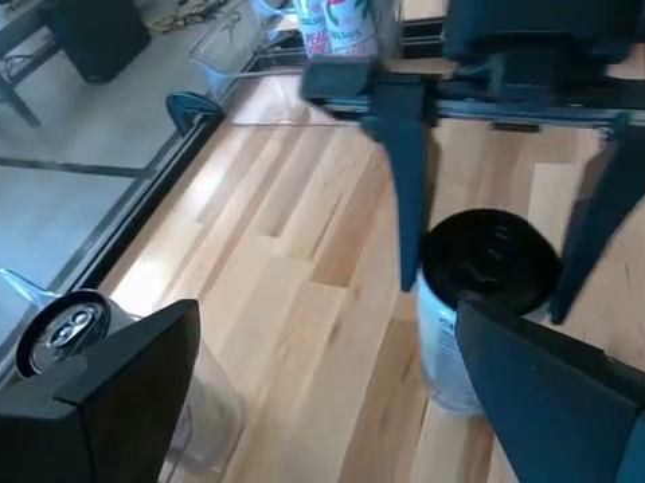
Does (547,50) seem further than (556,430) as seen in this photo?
Yes

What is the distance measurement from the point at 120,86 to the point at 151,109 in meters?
0.608

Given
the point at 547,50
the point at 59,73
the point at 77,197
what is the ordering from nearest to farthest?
1. the point at 547,50
2. the point at 77,197
3. the point at 59,73

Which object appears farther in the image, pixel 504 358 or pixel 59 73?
pixel 59 73

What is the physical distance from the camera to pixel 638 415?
6.0 cm

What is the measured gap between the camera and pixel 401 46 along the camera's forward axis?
1.885 ft

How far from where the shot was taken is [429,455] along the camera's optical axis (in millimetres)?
286

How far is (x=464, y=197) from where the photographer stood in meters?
0.421

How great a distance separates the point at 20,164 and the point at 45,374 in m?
3.405

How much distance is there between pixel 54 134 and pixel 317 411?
3335 millimetres

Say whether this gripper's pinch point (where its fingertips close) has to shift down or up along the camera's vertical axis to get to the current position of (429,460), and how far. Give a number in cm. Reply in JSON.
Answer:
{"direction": "down", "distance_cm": 12.2}

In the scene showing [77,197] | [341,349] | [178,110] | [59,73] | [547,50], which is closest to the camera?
[547,50]

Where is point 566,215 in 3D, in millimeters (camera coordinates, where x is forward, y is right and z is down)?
(379, 205, -22)

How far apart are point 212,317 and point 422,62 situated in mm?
431

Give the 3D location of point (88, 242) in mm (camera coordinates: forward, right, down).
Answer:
(2052, -1149, 4)

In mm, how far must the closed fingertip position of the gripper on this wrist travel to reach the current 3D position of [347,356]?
245

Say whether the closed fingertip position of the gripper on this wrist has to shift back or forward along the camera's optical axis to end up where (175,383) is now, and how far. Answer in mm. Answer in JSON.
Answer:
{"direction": "back", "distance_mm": 21}

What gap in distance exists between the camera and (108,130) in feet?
9.054

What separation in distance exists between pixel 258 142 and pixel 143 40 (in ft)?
11.793

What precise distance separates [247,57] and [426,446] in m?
0.611

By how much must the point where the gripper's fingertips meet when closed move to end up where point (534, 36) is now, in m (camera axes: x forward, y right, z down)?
(0.040, 0.068, -0.089)

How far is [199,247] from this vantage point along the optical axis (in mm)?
467

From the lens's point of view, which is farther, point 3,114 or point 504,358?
point 3,114

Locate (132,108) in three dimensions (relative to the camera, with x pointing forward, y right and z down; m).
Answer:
(2.892, -1.302, -0.914)

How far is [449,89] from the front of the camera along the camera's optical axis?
0.180 meters

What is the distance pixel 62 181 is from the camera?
2.500 m

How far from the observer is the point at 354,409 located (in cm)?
31.6
